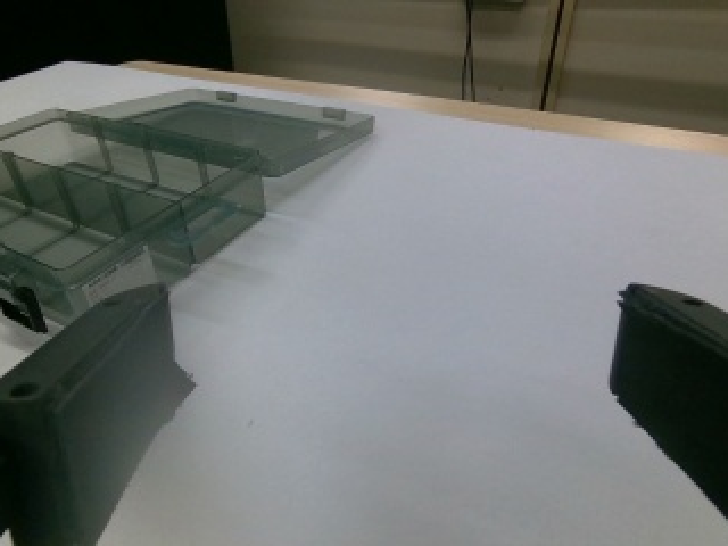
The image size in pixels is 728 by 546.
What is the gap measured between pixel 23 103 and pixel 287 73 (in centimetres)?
130.3

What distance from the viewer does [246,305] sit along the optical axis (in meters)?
0.24

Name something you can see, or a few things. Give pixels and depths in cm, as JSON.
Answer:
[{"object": "box", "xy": [96, 194], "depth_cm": 26.4}]

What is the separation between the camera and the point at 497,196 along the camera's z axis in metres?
0.31

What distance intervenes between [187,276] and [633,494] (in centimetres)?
21.4

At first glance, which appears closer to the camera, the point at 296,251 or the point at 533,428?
the point at 533,428

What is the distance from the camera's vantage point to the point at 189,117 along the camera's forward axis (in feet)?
1.45

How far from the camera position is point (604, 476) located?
0.16m

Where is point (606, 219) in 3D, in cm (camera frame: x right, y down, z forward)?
(13.8, -3.1, 28.6)

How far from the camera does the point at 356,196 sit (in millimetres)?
317

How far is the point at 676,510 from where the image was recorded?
0.15 metres

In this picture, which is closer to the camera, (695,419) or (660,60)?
(695,419)

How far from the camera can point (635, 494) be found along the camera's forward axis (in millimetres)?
158

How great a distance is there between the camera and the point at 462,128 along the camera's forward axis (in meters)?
0.40

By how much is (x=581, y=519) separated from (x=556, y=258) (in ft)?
0.46

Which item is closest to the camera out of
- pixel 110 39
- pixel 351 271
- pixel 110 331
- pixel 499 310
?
pixel 110 331

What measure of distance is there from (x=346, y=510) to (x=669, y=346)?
112 millimetres

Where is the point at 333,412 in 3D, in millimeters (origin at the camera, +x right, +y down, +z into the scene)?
(-12, 53, 186)
